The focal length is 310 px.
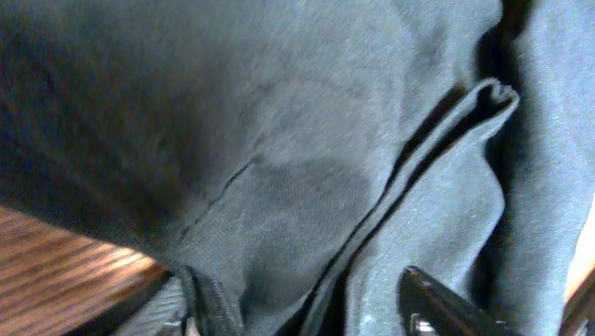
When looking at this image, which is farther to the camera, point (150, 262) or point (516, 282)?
point (516, 282)

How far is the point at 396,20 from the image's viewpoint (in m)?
0.100

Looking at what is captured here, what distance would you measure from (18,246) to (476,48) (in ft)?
0.537

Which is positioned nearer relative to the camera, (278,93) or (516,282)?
(278,93)

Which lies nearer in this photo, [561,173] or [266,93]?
[266,93]

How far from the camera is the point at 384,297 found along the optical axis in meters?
0.117

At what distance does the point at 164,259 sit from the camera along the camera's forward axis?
0.082 meters

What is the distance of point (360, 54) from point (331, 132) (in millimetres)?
26

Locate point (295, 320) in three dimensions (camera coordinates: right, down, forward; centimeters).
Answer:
(-0.1, 5.1, 10.2)

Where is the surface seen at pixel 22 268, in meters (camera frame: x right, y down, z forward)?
(-0.064, 0.023, 0.072)

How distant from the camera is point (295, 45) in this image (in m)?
0.085

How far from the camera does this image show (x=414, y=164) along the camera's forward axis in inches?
4.43

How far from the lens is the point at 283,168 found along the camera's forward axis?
8.7 cm

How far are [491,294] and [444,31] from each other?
0.433 ft

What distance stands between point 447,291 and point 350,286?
0.127 feet

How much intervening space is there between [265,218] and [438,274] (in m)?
0.085

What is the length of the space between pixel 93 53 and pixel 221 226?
5.2 centimetres

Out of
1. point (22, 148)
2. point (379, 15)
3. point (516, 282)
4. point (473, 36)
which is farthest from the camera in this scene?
point (516, 282)

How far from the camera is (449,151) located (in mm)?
118

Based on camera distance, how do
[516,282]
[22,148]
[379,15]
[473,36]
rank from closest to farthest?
1. [22,148]
2. [379,15]
3. [473,36]
4. [516,282]

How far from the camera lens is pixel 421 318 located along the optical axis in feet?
0.257

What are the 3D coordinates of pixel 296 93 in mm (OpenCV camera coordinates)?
(0, -21, 86)

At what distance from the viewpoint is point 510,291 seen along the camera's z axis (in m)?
0.150
